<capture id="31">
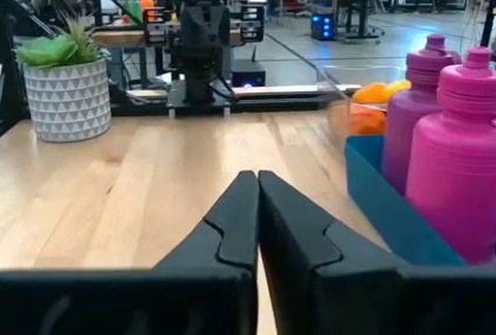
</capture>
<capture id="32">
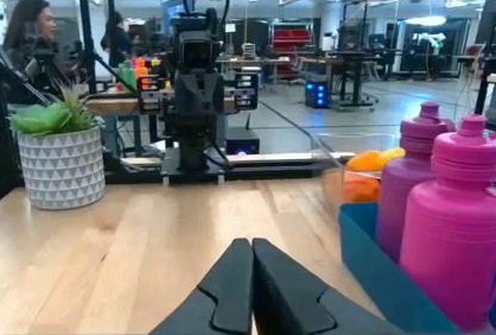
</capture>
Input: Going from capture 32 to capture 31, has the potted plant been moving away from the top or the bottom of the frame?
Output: the bottom
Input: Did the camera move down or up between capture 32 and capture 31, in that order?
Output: down
